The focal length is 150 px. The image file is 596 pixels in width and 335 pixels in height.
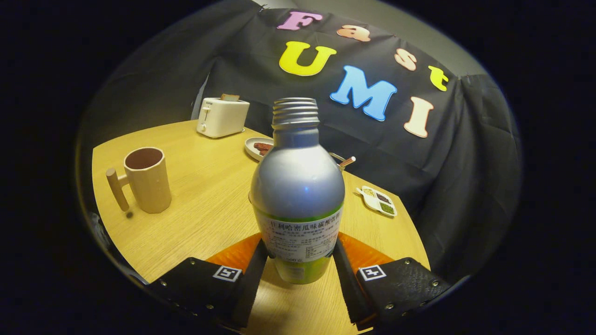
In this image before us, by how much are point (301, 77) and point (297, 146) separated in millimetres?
867

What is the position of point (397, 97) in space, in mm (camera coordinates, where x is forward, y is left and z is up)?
(619, -531, 490)

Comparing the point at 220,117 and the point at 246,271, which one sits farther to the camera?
the point at 220,117

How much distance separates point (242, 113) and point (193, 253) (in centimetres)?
66.4

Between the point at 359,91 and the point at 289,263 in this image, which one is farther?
the point at 359,91

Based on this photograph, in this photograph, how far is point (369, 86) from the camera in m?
0.642

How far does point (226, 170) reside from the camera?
1.313 ft

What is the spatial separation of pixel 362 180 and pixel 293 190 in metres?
0.612

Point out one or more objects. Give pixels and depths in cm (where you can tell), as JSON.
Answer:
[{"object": "silver bottle", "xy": [298, 185], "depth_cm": 8.0}, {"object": "beige cup", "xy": [148, 180]}, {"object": "round wooden table", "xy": [204, 185], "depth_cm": 31.4}, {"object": "small divided dish", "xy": [380, 200], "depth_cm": 49.2}, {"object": "white toaster", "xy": [222, 116], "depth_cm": 50.4}]

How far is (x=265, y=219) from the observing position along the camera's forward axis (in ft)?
0.295

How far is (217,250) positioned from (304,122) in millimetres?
258

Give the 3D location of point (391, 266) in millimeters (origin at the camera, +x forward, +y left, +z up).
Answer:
(67, -57, -68)

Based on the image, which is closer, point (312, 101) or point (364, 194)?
point (312, 101)

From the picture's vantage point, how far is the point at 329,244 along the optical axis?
10.6cm

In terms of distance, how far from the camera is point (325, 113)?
75.6cm

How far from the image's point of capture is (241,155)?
494mm

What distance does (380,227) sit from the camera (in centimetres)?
38.1

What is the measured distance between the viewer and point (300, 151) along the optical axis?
0.283ft
